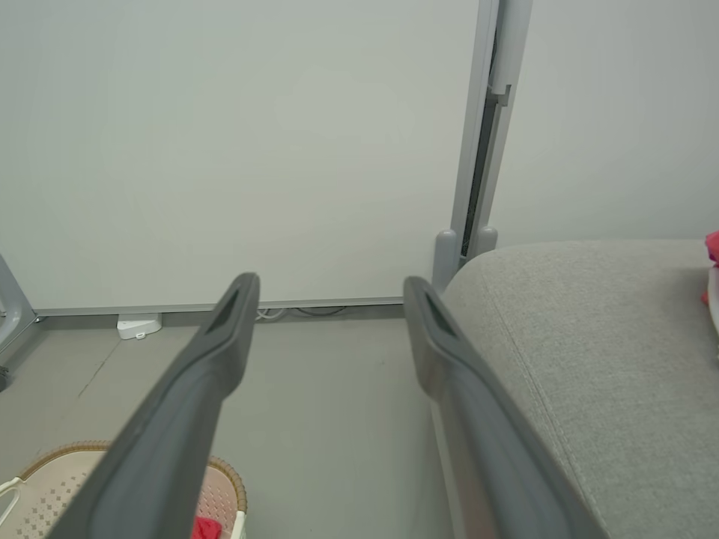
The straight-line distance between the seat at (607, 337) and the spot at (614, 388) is 5 centimetres.
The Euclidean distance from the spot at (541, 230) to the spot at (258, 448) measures 67 centimetres.
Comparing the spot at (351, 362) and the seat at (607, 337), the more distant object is the spot at (351, 362).
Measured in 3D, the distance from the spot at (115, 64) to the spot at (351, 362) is 68 centimetres.
